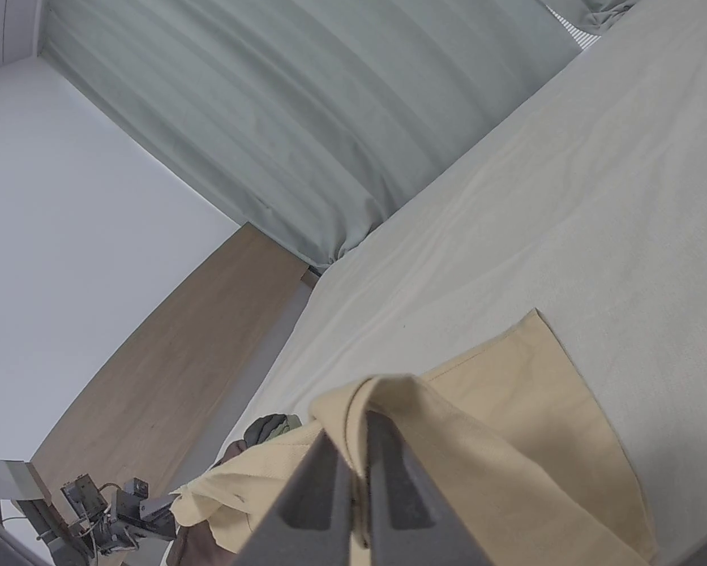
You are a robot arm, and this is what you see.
Give me the range from the camera to the point at (110, 407). Measure in centimeters. Round it. Format: JSON
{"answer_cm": 75}
Give the depth of the point at (275, 104) relative to the camera. Measure in centimeters. Round it. Format: JSON
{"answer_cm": 98}
I want to know how far the point at (485, 128) is from the camera. Measure in centimeters. Round it. Format: JSON
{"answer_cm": 86}
Give the depth of the point at (362, 134) relative to the camera. Measure in centimeters. Round it. Format: JSON
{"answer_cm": 100}
Work out how far the point at (211, 296) is from the camera's viewpoint. Measure in centimeters. Round it. Format: JSON
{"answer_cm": 115}
Which is further into the scene, the point at (500, 92) or the point at (510, 396)? Format: JSON
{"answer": "point at (500, 92)"}
